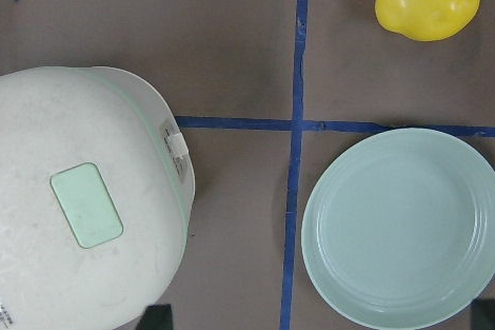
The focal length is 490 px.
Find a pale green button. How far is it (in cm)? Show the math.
Pixel: (80, 188)
Opposite edges: (71, 169), (103, 241)
Size in pixels = √((103 − 71)² + (241 − 169)²) = 79 px
True size ≈ 4.4 cm
Depth = focal length × true size ÷ size in pixels = 490 × 4.4 ÷ 79 = 27.3 cm
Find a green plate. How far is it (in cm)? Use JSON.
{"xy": [404, 227], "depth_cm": 47.9}
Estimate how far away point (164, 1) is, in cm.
42.9
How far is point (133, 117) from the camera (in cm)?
27.9
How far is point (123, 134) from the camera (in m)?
0.269
